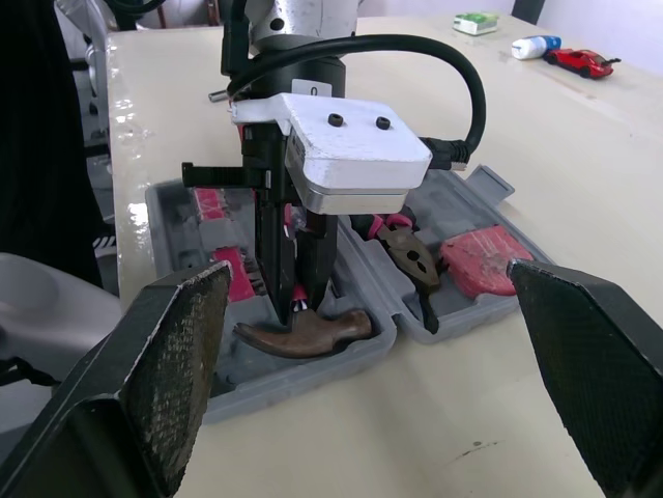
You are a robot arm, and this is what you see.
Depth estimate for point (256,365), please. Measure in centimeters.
About 21.8 centimeters.
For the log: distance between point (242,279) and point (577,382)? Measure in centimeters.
About 20.6 centimeters.
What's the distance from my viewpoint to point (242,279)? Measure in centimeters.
About 25.3 centimeters.
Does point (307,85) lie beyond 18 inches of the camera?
No.
